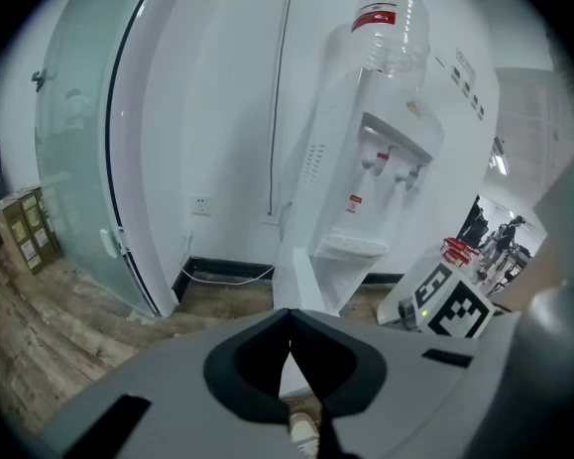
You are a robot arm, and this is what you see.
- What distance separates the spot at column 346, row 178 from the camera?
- The camera is 32.5 centimeters from the spot at column 346, row 178.
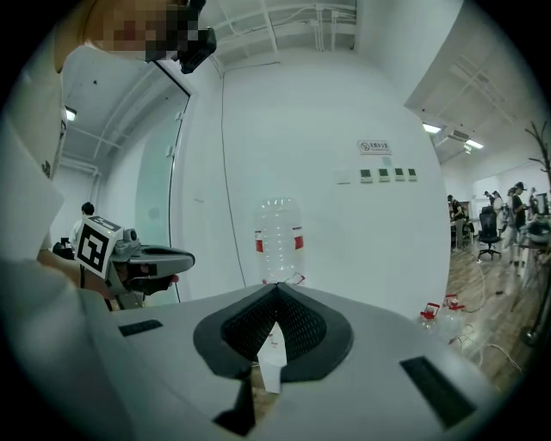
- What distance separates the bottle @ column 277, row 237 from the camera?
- The camera is 57.2 centimeters from the bottle @ column 277, row 237.
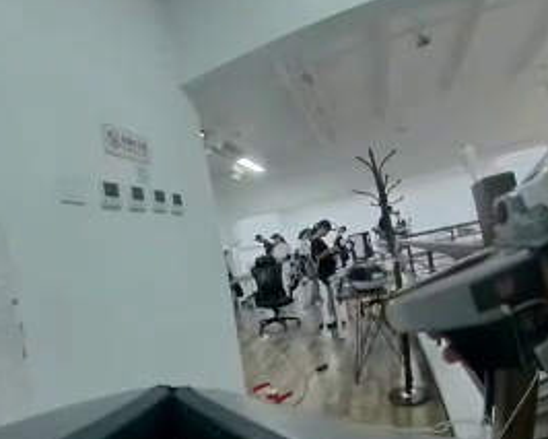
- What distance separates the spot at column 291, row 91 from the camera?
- The camera is 473.6 centimeters from the spot at column 291, row 91.
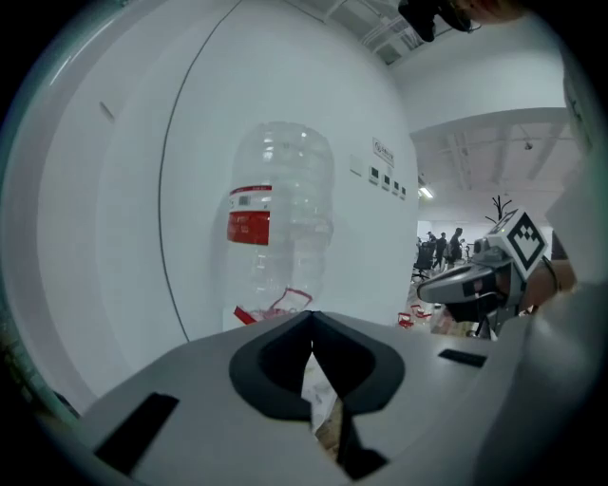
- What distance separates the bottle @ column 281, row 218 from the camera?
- The camera is 23.9 centimeters from the bottle @ column 281, row 218.
